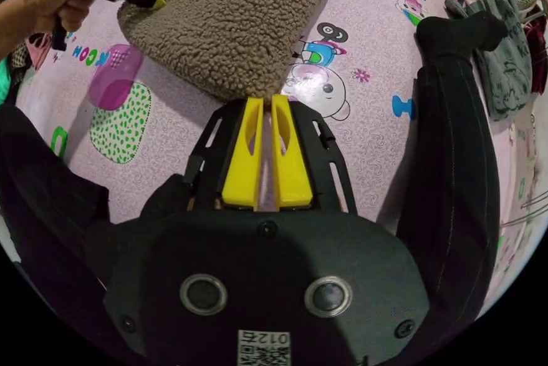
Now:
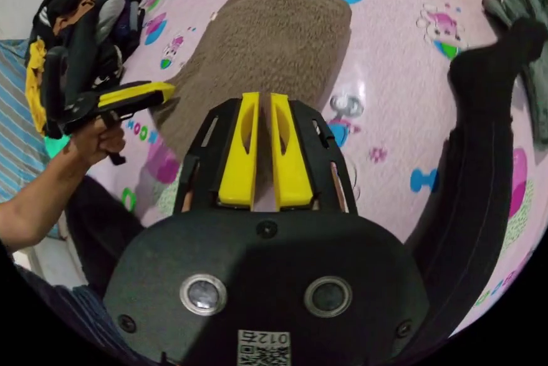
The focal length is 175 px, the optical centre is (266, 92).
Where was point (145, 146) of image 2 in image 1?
[91, 70]
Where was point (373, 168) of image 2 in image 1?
[360, 87]
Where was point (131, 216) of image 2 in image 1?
[60, 161]
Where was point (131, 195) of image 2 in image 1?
[64, 135]
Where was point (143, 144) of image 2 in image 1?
[88, 69]
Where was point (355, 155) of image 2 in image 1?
[342, 72]
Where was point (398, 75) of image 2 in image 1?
[374, 22]
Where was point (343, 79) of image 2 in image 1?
[328, 13]
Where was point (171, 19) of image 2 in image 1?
out of view
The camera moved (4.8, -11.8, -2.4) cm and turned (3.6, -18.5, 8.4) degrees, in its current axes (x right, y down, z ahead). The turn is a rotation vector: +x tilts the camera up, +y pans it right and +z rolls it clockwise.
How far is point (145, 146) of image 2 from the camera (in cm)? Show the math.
Same point in image 1: (91, 70)
Lens distortion: too large to triangulate
Estimated depth ≈ 37.4 cm
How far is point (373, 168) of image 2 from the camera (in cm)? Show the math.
Same point in image 1: (360, 87)
Lens distortion: too large to triangulate
Estimated depth ≈ 19.2 cm
